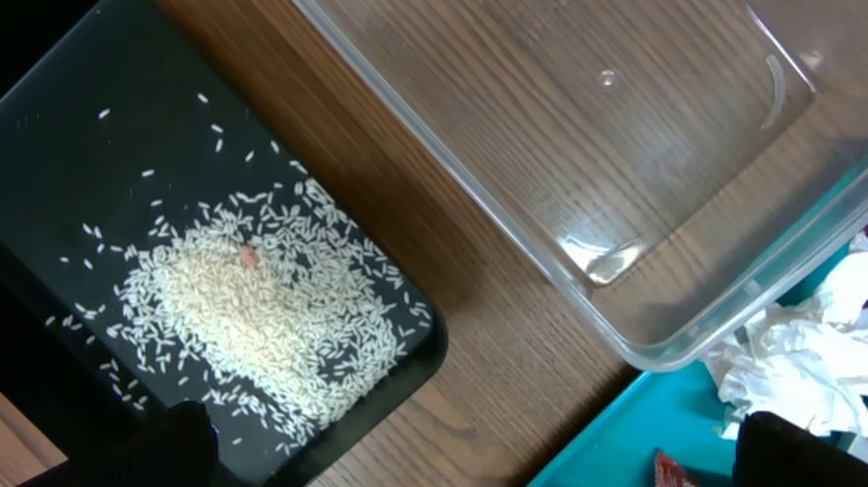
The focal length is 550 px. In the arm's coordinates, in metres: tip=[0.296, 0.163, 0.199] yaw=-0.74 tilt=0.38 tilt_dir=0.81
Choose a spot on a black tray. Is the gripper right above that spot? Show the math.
Black tray: at (63, 49)
Where the gripper would land: (470, 272)
Error right in the image ≈ -0.216 m
Error up in the image ≈ 0.117 m
Image right, in the arm's axes = (cos(yaw), sin(yaw)) = (cos(-0.74), sin(-0.74)) = (0.738, -0.674)
Image up, in the arm's axes = (-sin(yaw), cos(yaw)) = (0.674, 0.738)
Move = error right · image right + error up · image up = -0.216 · (0.738, -0.674) + 0.117 · (0.674, 0.738) = (-0.081, 0.232) m
Target = tip + move = (0.296, 0.163) + (-0.081, 0.232) = (0.215, 0.395) m
Length of the move = √((-0.081)² + 0.232²) = 0.246 m
Lined up (within 0.02 m)? 0.246 ≥ 0.02, so no
